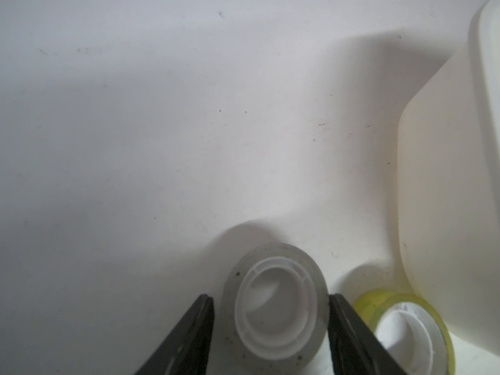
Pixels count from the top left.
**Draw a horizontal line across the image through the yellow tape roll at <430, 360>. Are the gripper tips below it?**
No.

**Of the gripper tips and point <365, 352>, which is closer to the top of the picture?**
The gripper tips are closer to the top edge than point <365, 352>.

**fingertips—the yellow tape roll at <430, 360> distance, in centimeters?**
I estimate 7.7 cm.

